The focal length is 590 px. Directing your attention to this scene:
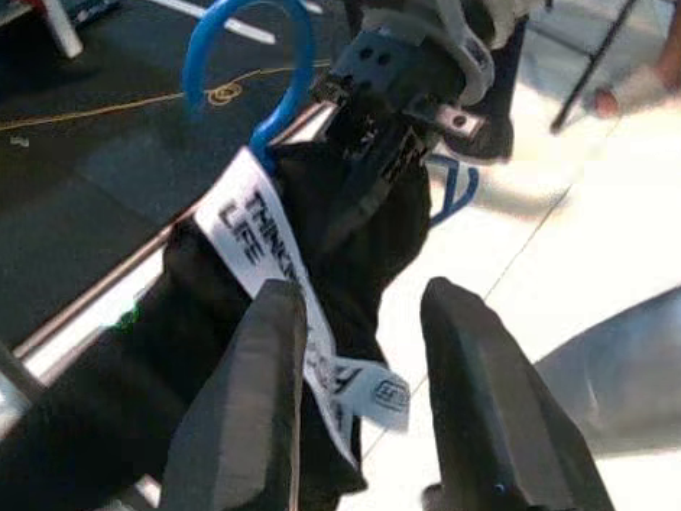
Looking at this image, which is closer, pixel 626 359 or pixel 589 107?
pixel 626 359

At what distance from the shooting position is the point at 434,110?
0.829 ft

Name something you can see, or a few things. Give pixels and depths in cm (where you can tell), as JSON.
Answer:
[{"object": "label", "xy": [279, 259], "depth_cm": 27.0}, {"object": "hook", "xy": [195, 60]}]

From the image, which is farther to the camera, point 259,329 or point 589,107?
point 589,107

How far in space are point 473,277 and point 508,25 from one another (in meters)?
0.797

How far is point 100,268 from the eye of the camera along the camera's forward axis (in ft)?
3.557

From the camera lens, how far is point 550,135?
4.105ft

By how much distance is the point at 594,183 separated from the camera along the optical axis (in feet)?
3.798

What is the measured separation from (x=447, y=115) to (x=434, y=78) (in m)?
0.022

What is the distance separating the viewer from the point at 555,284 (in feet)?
3.370

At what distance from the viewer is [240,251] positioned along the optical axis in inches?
10.40

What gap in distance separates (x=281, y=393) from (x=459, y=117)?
20.3 centimetres

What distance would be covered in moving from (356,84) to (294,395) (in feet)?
0.674

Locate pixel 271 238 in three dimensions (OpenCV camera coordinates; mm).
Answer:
(-32, -8, 266)

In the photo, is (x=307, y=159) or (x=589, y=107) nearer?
(x=307, y=159)

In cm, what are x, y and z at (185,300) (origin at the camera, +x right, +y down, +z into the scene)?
(-7.3, 2.1, 27.4)

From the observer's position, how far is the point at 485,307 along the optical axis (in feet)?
0.315

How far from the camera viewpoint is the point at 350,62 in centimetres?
26.6
